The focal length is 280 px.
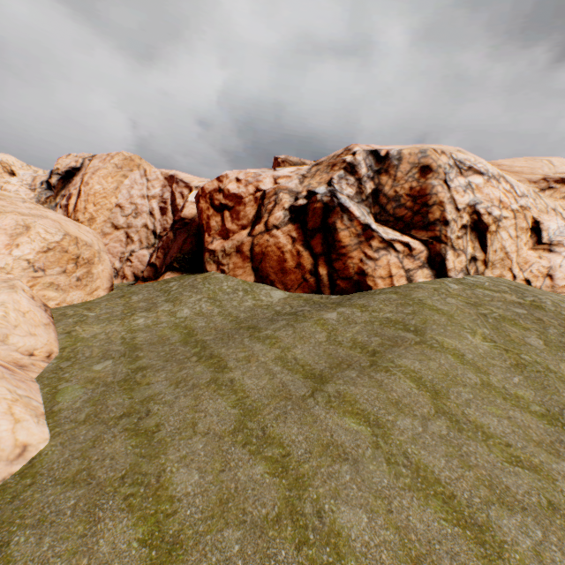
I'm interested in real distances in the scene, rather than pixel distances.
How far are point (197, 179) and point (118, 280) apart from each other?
79.7ft

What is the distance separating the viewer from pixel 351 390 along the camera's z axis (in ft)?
34.8

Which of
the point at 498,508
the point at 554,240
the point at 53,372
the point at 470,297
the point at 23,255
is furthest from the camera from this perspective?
the point at 554,240

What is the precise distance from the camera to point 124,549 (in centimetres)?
580

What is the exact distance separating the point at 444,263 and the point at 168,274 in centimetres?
2896

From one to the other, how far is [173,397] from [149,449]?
8.18 ft

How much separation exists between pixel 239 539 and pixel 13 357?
13.8 metres

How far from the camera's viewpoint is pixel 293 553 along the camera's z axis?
576 cm

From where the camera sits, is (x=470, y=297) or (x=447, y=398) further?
(x=470, y=297)

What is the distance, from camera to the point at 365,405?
9812mm

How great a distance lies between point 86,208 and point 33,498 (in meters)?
63.3

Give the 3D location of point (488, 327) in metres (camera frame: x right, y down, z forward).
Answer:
(11.32, 2.50, 15.51)

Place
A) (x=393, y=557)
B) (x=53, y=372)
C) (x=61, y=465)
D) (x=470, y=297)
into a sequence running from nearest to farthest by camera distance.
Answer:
(x=393, y=557) → (x=61, y=465) → (x=53, y=372) → (x=470, y=297)

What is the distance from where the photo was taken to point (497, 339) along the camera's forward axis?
14555mm

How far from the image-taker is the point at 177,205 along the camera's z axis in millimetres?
51844

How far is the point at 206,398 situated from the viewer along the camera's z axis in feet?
34.7

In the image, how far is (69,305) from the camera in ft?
80.1

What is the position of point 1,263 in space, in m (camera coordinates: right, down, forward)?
(-21.26, -1.44, 21.36)

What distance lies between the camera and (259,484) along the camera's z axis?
7.21m

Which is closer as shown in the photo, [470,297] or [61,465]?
[61,465]

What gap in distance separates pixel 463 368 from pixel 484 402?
5.91 feet

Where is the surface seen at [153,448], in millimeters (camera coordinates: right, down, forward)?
(-3845, 4921, 8398)
